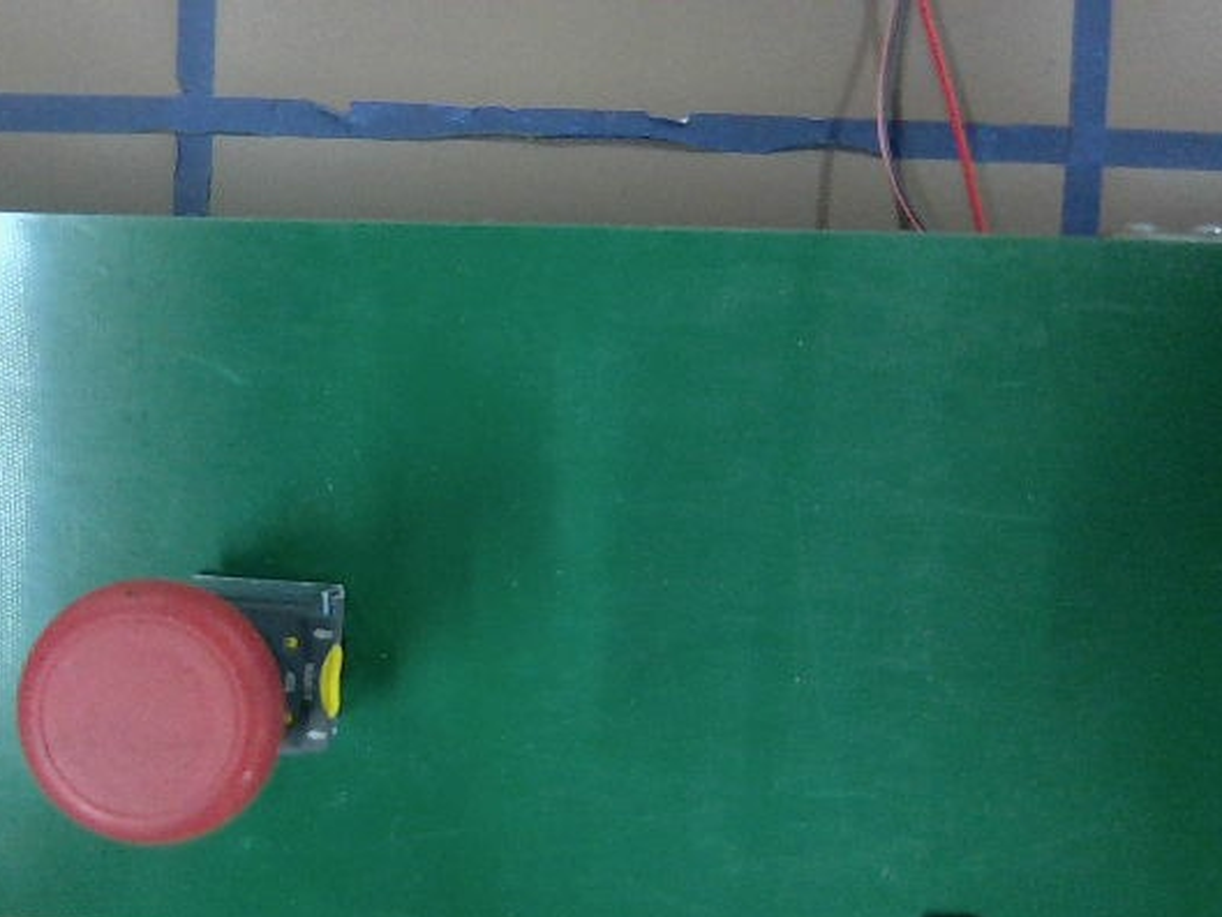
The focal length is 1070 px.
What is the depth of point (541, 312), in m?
0.22
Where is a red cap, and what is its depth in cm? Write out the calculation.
Position in the image: (148, 691)
Endpoints: (19, 711), (282, 711)
Size in pixels = 282 − 19 = 263 px
Physical size ≈ 3.8 cm
Depth = focal length × physical size / size in pixels = 1070 × 3.8 / 263 = 15.5 cm
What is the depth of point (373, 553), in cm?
22.4
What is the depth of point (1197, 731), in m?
0.22
